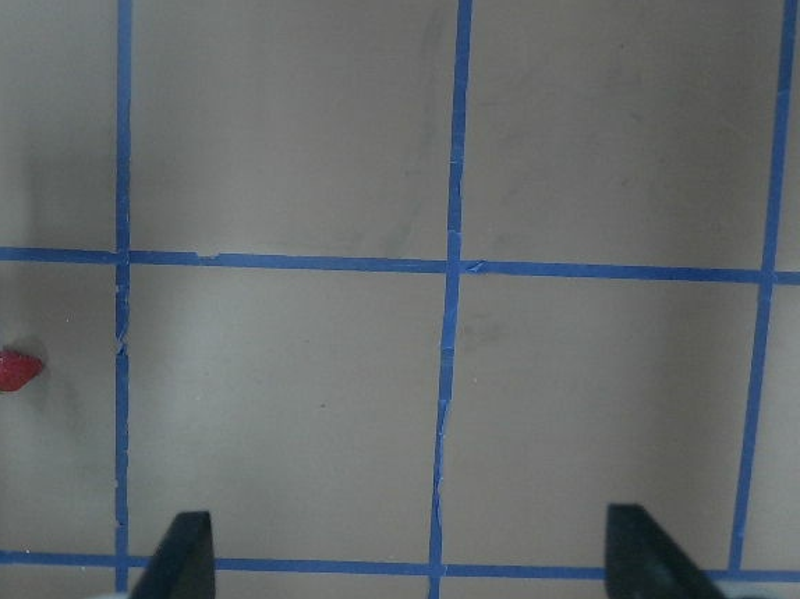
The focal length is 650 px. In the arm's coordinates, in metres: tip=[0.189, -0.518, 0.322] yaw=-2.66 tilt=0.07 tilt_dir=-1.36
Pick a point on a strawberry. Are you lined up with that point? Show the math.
Strawberry: at (14, 368)
Spot straight below the gripper: (369, 352)
Gap right in the picture: about -0.255 m
Gap up in the picture: about -0.003 m
Picture right, in the arm's axes = (cos(yaw), sin(yaw)) = (cos(-2.66), sin(-2.66)) = (-0.886, -0.463)
Picture up, in the arm's axes = (-sin(yaw), cos(yaw)) = (0.463, -0.886)
Move = gap right * picture right + gap up * picture up = -0.255 * (-0.886, -0.463) + (-0.003) * (0.463, -0.886) = (0.225, 0.121) m
Target = tip + move = (0.189, -0.518) + (0.225, 0.121) = (0.414, -0.397) m
Length of the move = sqrt(0.225^2 + 0.121^2) = 0.255 m
Lined up (within 0.02 m)? 0.255 >= 0.02, so no
